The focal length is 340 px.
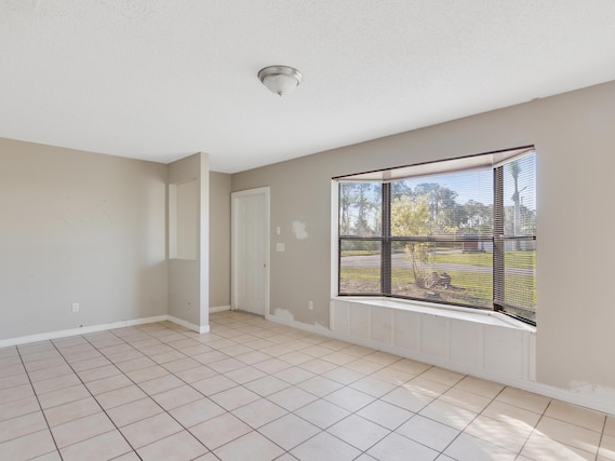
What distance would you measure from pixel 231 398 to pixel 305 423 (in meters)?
0.70

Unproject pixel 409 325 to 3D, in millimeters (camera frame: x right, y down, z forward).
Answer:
(1118, 1049, 3711)

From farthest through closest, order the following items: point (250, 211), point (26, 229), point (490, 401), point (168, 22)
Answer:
point (250, 211)
point (26, 229)
point (490, 401)
point (168, 22)

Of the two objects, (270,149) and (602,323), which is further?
(270,149)

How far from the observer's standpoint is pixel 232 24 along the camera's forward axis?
1829 millimetres

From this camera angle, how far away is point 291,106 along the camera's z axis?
2993 mm

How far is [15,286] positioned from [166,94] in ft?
10.7

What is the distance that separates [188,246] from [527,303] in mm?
4663

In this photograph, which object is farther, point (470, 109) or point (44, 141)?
point (44, 141)

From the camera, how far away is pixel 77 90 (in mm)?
2650

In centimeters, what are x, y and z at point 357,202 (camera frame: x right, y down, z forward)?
(66, -38, 450)

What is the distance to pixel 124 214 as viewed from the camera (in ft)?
16.2

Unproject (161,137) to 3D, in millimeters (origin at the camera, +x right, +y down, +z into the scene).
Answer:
(-1725, -1098, 3955)

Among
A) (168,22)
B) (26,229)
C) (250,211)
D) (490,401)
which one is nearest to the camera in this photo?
(168,22)

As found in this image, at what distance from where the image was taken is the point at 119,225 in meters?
4.89

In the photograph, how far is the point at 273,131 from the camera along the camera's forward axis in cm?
369

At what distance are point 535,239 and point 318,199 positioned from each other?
2575mm

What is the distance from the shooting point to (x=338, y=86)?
8.53 ft

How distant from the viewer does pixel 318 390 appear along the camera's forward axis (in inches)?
115

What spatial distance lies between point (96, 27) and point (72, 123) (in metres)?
2.02

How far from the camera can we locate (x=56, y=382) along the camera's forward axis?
305 centimetres

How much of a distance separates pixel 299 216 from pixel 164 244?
225 centimetres

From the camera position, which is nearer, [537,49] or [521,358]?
[537,49]
